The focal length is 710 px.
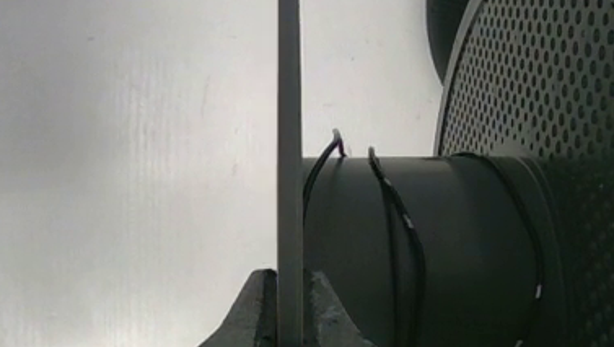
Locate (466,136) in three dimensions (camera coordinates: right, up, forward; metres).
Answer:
(0.049, 0.011, 0.227)

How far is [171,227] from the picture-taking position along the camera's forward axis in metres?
0.438

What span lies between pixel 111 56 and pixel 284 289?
0.322 metres

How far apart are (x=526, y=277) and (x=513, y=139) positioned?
4.0 cm

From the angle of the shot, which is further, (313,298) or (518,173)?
(518,173)

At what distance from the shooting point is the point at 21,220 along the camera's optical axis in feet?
1.267

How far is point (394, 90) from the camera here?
535 mm

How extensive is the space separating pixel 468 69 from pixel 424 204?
0.192ft

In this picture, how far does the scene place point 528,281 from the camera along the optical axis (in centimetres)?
18.0

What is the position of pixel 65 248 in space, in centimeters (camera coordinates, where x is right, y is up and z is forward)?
(-13.8, -4.4, 40.1)

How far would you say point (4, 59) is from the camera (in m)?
0.374

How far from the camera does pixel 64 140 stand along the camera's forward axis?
395mm

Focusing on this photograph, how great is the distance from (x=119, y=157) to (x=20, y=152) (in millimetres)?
56

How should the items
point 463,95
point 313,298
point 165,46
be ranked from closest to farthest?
point 313,298, point 463,95, point 165,46

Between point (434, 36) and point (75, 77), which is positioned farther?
point (434, 36)

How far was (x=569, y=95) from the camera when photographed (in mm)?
169

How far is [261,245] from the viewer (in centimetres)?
47.7

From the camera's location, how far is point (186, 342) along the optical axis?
0.452 metres

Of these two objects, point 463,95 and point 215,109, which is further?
point 215,109

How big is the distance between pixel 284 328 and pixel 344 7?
1.370 feet

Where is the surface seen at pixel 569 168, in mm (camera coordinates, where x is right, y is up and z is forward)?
(62, 1, 170)

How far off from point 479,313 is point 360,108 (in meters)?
0.346

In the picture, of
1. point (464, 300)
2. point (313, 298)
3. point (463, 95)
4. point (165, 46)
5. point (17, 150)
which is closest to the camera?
point (313, 298)
